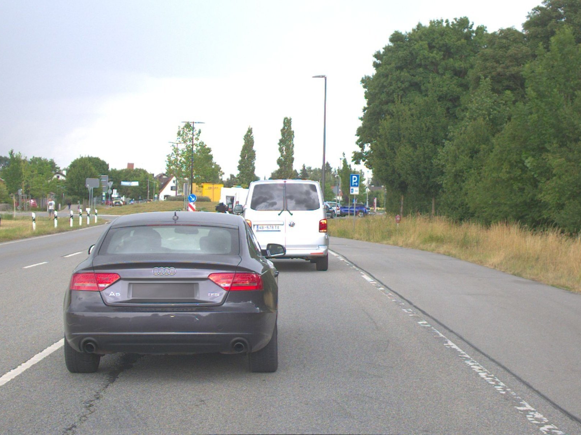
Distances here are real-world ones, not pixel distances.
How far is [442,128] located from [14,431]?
5688 cm

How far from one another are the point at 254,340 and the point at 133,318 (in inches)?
37.8

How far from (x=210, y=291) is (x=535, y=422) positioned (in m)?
2.76

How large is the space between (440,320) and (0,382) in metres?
7.01

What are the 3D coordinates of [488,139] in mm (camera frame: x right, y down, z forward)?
(8795, -3446, 55129)

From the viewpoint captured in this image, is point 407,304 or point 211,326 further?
point 407,304

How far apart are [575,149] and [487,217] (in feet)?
23.8

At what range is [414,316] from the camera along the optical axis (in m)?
16.4

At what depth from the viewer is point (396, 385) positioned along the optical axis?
404 inches

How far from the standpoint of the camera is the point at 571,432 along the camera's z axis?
8225 mm

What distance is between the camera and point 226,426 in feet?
27.7

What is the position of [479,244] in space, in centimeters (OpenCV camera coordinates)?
(614, 89, 4051)

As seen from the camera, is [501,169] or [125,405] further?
[501,169]

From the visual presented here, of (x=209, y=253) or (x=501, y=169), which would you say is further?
(x=501, y=169)

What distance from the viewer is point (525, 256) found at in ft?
106

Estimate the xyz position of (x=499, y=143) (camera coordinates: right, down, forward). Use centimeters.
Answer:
(930, -328, 5542)

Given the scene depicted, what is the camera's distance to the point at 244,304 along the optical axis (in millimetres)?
9792

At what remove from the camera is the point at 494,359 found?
1198 centimetres

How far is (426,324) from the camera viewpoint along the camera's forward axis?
15371mm

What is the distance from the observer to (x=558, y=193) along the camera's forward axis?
136 ft

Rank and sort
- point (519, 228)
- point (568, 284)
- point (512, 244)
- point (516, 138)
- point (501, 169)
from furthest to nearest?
point (516, 138) > point (501, 169) > point (519, 228) > point (512, 244) > point (568, 284)

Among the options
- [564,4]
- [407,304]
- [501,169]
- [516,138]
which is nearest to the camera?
[407,304]

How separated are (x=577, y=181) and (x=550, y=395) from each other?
3084 cm
